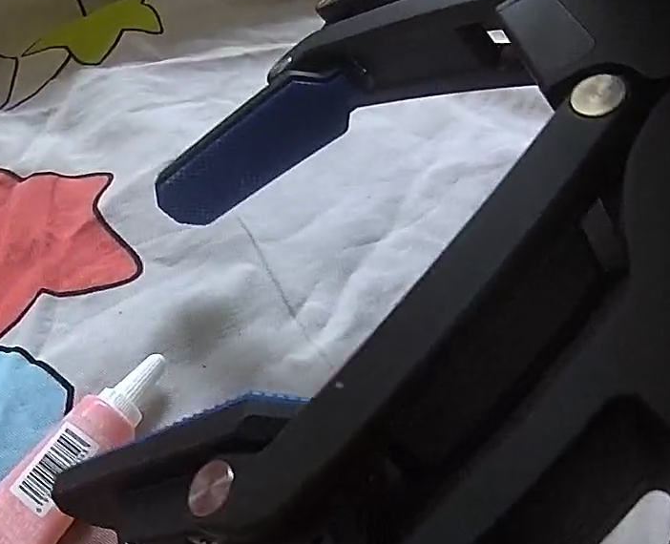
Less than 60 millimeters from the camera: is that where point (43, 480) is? no
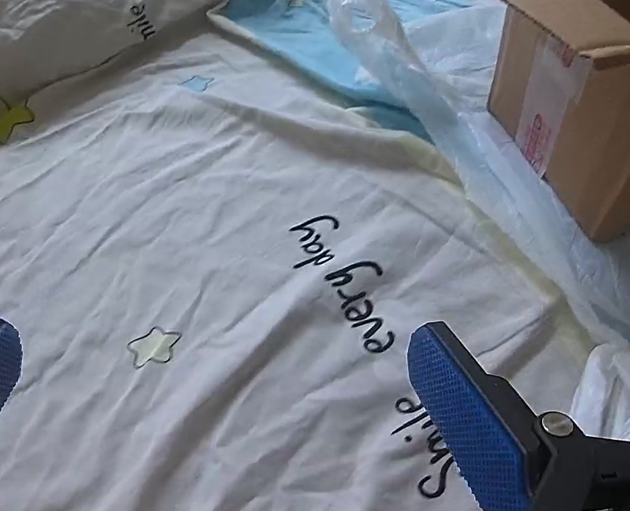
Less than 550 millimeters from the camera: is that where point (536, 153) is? yes
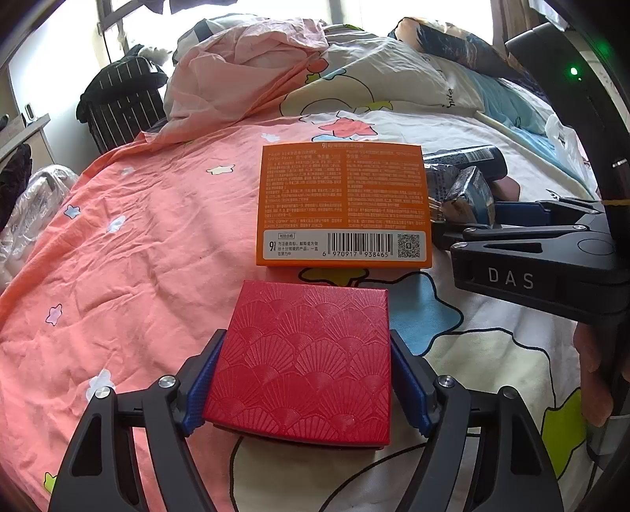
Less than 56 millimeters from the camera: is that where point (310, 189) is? no
